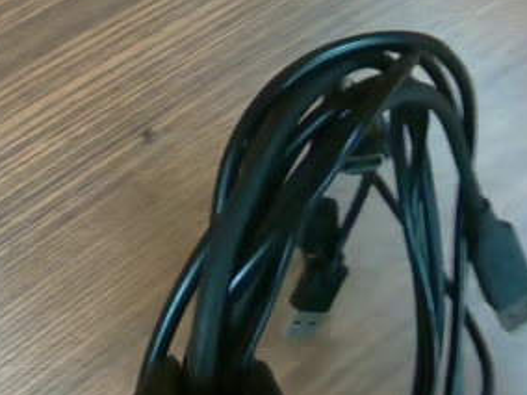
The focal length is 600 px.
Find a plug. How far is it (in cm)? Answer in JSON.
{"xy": [511, 275], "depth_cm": 16.8}
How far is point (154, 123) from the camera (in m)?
0.22
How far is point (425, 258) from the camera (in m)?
0.16
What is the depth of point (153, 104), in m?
0.22
